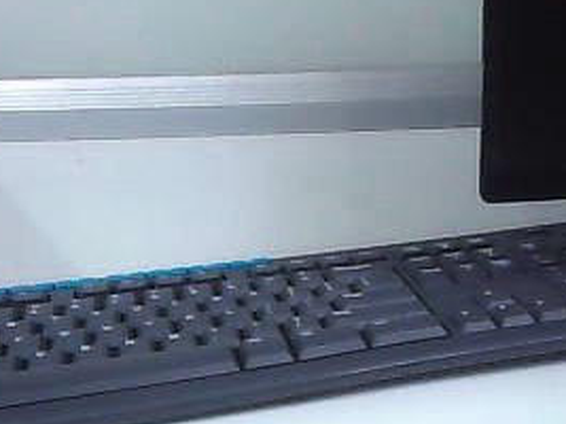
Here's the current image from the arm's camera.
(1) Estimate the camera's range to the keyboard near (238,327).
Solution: 44.0 centimeters
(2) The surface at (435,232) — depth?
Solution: 60.1 centimeters
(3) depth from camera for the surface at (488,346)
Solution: 41.9 centimeters
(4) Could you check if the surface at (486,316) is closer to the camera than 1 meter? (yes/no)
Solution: yes
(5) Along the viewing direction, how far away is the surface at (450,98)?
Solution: 60.4 centimeters
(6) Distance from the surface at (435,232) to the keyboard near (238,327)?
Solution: 20.3 centimeters
